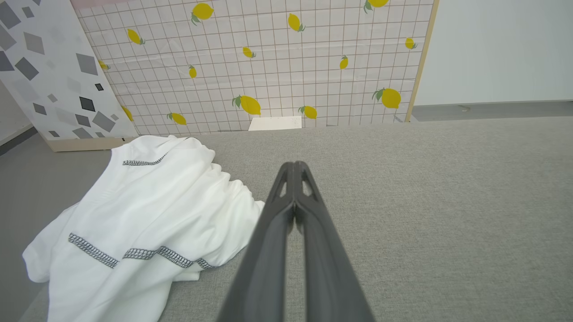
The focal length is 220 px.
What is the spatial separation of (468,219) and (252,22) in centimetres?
80.1

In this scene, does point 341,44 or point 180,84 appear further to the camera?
point 180,84

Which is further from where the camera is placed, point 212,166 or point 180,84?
point 180,84

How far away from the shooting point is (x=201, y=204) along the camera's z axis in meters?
0.233

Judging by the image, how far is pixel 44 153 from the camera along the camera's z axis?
1183 mm

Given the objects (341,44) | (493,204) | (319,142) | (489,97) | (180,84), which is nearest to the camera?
(493,204)

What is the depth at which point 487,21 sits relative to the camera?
85.6 cm

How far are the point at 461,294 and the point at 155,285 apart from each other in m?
0.269

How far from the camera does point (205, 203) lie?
235 mm

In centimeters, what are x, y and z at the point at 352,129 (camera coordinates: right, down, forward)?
(13.1, -4.7, 43.3)

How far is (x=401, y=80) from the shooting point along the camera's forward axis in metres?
0.850

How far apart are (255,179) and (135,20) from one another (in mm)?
818

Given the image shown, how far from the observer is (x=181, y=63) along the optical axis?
83.7 cm

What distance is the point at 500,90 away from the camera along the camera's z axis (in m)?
1.027

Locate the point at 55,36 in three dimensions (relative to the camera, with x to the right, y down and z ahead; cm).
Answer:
(-87.2, -44.2, 77.0)

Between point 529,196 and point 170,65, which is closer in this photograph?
point 529,196

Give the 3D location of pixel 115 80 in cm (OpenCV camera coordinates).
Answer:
(-70.4, -30.1, 88.1)

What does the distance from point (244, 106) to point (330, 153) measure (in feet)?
2.177

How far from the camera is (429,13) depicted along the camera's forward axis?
0.716m

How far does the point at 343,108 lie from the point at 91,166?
4.041 ft

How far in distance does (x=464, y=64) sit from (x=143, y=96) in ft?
4.704

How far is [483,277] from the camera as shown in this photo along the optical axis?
19.1 centimetres

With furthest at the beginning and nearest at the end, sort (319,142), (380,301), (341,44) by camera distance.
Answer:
(341,44) > (319,142) > (380,301)
